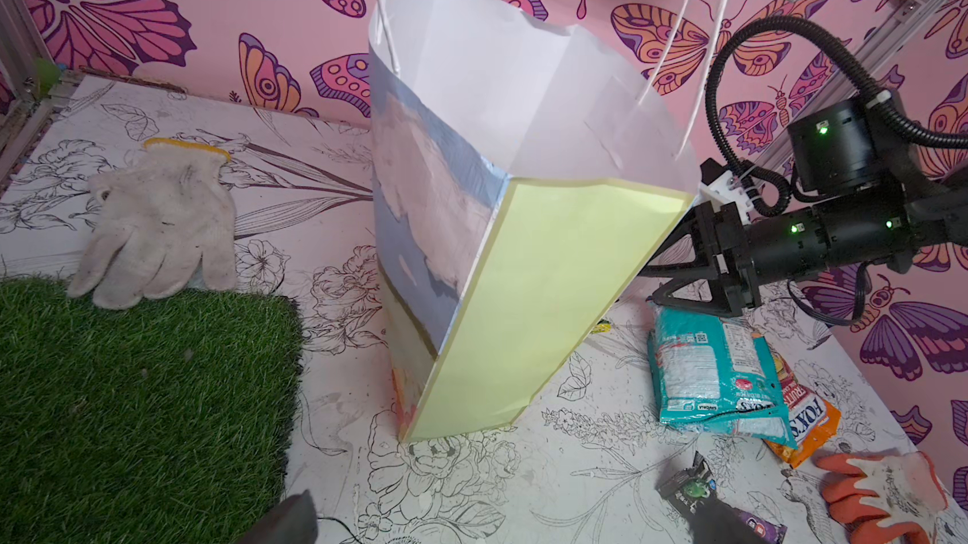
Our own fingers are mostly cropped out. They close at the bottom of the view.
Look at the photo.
Q1. where's the bag at pixel 497,192 from the tool tip, lateral vertical and depth
(Unit: inches)
A1. 0.0 inches to the right, 2.0 inches up, 4.3 inches forward

Q2. Left or right of the gripper: the green packet?
A2. right

Q3. What's the forward offset of the grey-white glove from the fingertips along the tool axis, in inches?
A3. ~12.2 inches

Q4. Forward gap along the gripper's pointing direction between gripper tips and the green packet, in inches?
A4. ~11.4 inches

Q5. State the lateral offset of the grey-white glove with respect to the gripper tips. (Unit: inches)
A5. 12.6 inches to the left

